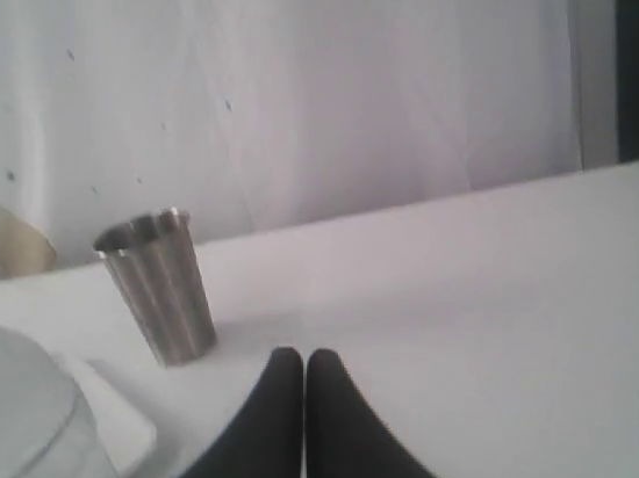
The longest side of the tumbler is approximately 0.16 m.
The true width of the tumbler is 0.07 m.
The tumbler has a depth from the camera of 0.53 m.
